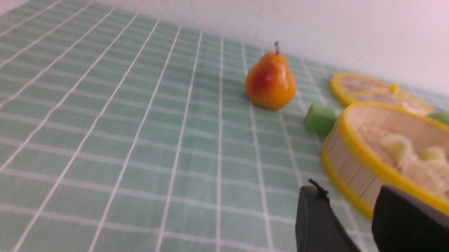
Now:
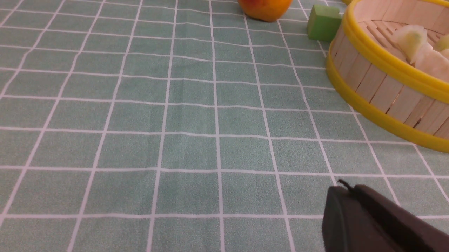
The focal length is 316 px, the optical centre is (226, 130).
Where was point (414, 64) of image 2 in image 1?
[400, 169]
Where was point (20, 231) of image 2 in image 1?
out of view
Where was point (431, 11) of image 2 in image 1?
[414, 122]
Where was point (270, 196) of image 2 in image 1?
out of view
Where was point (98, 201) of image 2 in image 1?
out of view
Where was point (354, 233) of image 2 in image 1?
on the gripper
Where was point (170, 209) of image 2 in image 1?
out of view
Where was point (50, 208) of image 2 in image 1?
out of view
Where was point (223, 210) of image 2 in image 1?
out of view
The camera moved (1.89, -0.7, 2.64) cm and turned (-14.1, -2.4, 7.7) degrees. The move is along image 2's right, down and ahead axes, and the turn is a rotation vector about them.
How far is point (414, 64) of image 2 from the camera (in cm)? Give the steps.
Match in image 1: (400, 169)
Lens distortion: small
Without the rotation = (400, 169) rotated by (14.1, 2.4, -7.7) degrees = (418, 66)
Parallax in x = 418 − 414 = 4 px, too small to triangulate
Depth by eye ≈ 35.6 cm
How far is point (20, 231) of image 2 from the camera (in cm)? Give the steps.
Match in image 1: out of view, so can't triangulate
Depth by eye ≈ 20.5 cm
